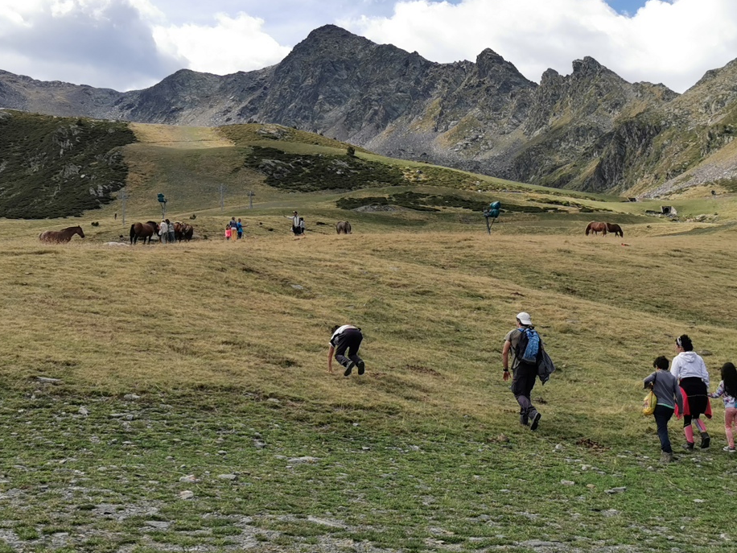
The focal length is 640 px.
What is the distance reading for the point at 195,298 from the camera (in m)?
31.2

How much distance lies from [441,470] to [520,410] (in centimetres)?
611

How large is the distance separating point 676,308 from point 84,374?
34.2 metres

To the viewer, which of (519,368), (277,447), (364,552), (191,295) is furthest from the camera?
(191,295)

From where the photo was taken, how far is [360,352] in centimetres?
2682

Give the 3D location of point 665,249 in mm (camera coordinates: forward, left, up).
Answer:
(58558, -28047, 2492)

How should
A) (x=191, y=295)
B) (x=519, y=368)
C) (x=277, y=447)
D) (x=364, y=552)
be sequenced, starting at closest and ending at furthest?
(x=364, y=552)
(x=277, y=447)
(x=519, y=368)
(x=191, y=295)

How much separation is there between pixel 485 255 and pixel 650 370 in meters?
24.6

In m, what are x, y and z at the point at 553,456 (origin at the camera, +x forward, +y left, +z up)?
(16.56, -4.86, -4.74)

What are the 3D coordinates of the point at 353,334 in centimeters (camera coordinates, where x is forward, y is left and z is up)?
(2240, 50, -202)

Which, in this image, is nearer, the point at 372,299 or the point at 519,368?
the point at 519,368

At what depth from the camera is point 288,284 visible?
36525 millimetres

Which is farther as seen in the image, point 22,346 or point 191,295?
point 191,295

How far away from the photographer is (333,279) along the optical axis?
3837 centimetres

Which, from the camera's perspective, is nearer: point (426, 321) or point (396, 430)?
point (396, 430)

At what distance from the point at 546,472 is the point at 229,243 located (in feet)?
127

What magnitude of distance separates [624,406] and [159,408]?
15269 mm

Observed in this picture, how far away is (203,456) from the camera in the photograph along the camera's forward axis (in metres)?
14.5

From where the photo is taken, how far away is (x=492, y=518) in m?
11.3

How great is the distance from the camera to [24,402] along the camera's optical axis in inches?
689

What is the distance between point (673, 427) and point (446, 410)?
7573mm

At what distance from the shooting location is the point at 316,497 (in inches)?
474

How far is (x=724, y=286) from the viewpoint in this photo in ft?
146
